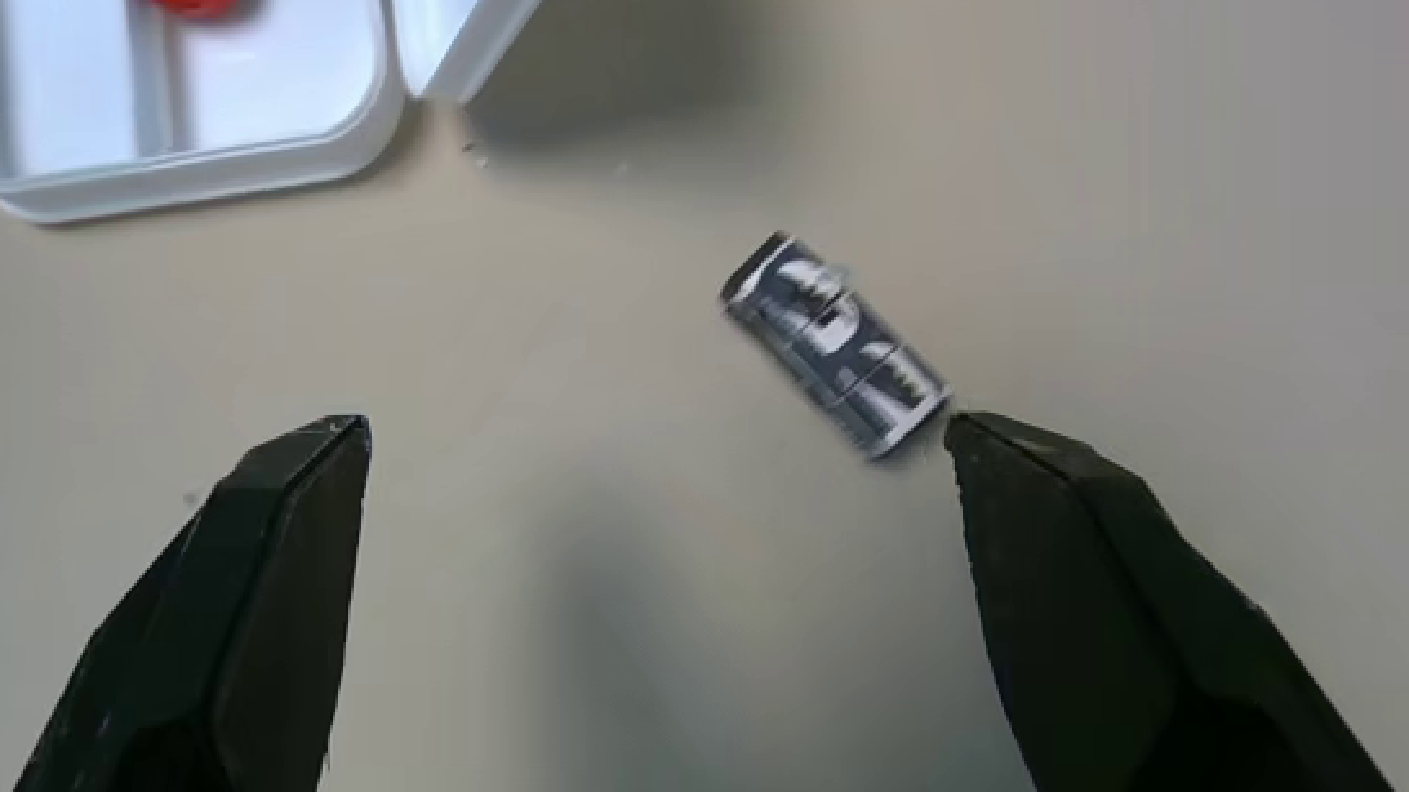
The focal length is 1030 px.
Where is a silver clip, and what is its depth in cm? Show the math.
Location: (834, 341)
Opposite edges: (752, 258), (917, 432)
Apparent size = √((917 − 752)² + (432 − 258)²) = 240 px
Actual size ≈ 4.3 cm
Depth = focal length × actual size ÷ apparent size = 1030 × 4.3 ÷ 240 = 18.5 cm
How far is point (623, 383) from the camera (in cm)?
19.2
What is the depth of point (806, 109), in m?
0.198
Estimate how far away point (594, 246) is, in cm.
19.6
